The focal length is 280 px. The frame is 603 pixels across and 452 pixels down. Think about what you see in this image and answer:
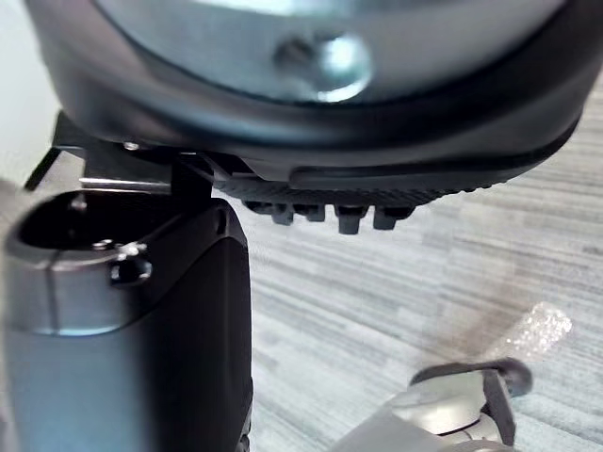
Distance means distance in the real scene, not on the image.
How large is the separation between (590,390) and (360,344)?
1.308 feet

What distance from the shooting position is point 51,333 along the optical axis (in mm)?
39

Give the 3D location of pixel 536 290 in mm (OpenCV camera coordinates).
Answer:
(425, 111, 530)

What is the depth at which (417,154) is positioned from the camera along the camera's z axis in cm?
5.0

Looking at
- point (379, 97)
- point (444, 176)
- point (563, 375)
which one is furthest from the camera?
point (563, 375)

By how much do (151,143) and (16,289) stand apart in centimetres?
3.1

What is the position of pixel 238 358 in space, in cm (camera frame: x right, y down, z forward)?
(-1.7, 3.1, 6.8)

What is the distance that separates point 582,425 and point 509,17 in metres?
0.711

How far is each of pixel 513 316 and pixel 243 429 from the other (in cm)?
62.3

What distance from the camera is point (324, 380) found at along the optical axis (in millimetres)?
651

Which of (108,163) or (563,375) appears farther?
(563,375)

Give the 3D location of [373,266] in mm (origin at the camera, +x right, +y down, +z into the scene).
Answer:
(152, 82, 656)

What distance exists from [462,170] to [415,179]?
1.1cm

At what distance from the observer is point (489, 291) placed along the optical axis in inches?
21.95

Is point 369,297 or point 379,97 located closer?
point 379,97

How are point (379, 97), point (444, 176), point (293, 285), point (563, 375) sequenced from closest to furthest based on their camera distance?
point (379, 97)
point (444, 176)
point (563, 375)
point (293, 285)

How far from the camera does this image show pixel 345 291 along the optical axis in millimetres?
671

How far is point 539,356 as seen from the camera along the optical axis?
1.667 feet

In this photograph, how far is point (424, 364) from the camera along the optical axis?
0.577 meters

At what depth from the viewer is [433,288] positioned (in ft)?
1.956

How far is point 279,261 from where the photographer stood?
756 millimetres

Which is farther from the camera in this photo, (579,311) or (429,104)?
(579,311)

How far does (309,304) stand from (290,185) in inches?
25.82
